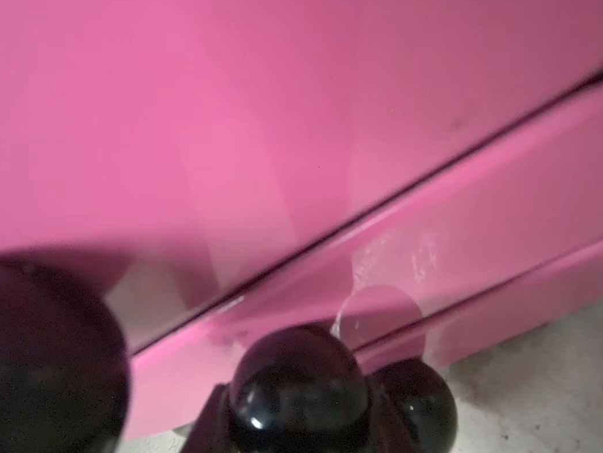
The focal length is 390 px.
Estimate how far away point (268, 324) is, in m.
0.08
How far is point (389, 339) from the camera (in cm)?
10.2
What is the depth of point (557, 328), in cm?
13.8
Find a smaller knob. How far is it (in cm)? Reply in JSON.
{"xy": [298, 391], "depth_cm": 7.3}
